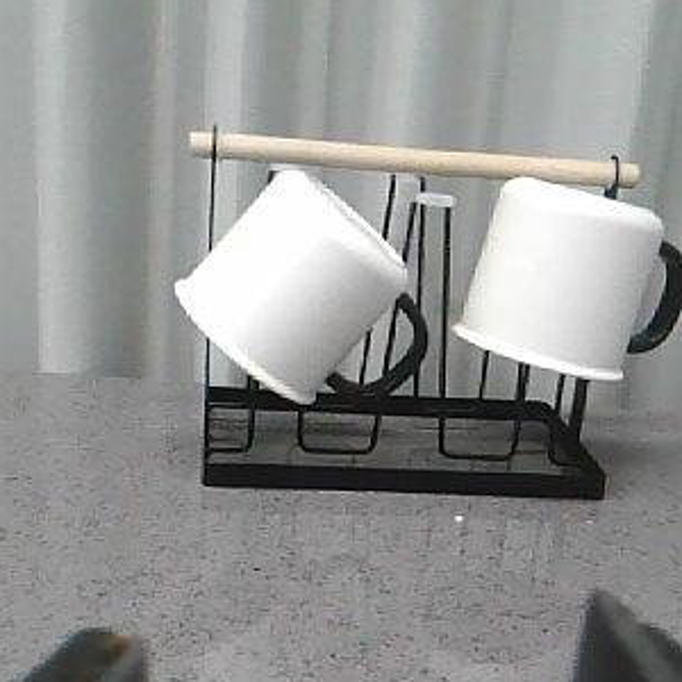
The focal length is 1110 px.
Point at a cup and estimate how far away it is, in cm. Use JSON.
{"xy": [569, 255], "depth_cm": 55.4}
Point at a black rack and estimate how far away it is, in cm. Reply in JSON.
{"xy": [421, 442], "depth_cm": 69.3}
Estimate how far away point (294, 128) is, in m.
0.739
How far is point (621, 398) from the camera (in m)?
0.828
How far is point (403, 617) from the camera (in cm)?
49.2
